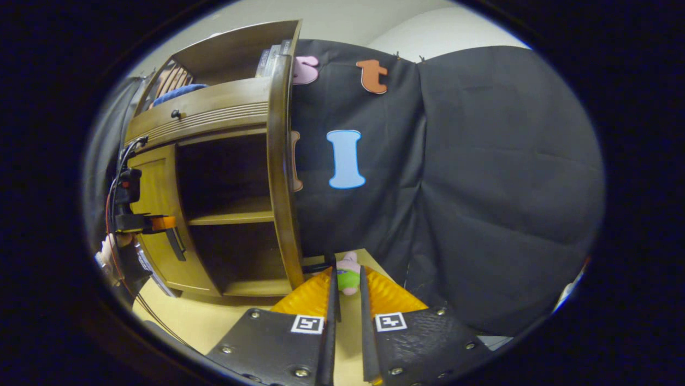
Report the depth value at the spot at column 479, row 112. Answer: Roughly 51.7 centimetres.
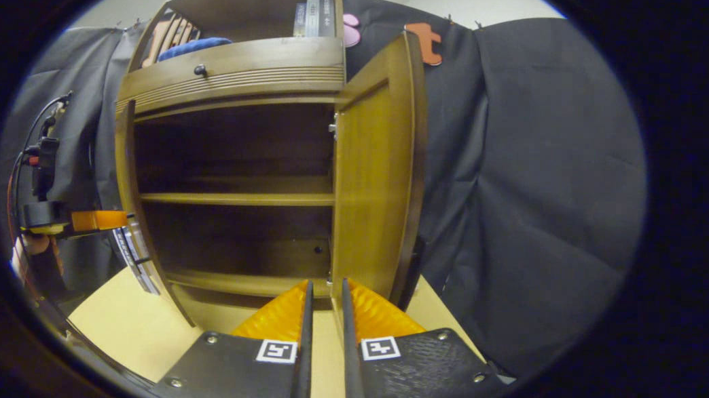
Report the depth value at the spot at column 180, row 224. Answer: Roughly 53.4 centimetres.
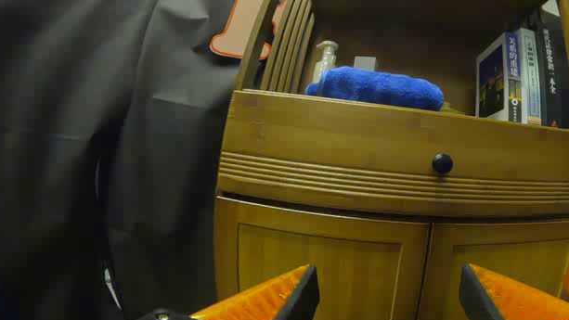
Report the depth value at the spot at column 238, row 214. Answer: Roughly 35.9 centimetres.
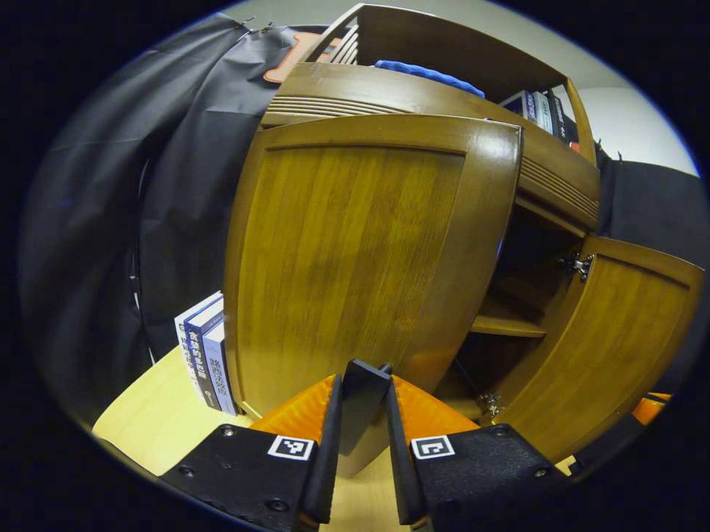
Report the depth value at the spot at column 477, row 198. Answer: Roughly 10.9 centimetres.
